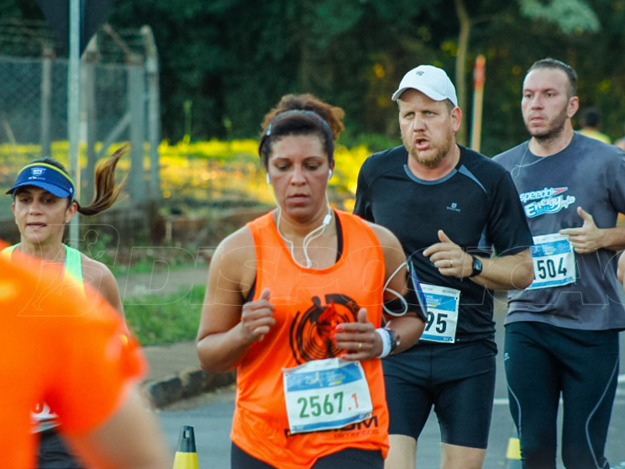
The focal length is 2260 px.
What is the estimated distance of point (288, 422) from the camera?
303 inches

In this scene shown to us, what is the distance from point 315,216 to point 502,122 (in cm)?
5672

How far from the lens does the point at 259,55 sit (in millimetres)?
63189

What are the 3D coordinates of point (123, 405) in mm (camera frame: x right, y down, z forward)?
(-303, 275, 3636)

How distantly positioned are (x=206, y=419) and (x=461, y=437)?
21.1ft

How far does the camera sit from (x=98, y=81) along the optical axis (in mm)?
29525

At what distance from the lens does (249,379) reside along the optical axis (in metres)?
7.83

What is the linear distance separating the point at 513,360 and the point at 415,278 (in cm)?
242

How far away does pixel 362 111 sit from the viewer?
209ft

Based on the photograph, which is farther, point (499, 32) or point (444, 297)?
point (499, 32)

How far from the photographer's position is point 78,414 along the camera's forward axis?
357 centimetres

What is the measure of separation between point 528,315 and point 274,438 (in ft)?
12.1

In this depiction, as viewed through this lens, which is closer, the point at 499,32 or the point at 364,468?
the point at 364,468

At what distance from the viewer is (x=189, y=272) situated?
92.1ft

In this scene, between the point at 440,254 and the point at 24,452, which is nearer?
the point at 24,452

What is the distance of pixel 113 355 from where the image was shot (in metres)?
3.65

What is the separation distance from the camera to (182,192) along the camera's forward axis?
111ft

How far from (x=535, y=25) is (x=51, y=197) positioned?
49.8 meters

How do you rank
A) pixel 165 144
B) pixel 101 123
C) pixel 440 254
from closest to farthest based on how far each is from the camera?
1. pixel 440 254
2. pixel 101 123
3. pixel 165 144

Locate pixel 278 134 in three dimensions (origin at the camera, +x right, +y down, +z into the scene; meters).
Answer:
(-0.12, -0.35, 7.98)

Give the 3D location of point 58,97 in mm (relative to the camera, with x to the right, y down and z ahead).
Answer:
(-3115, -1684, 27747)

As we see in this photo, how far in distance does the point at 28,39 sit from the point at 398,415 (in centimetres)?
1869

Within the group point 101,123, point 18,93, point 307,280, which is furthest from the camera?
point 101,123
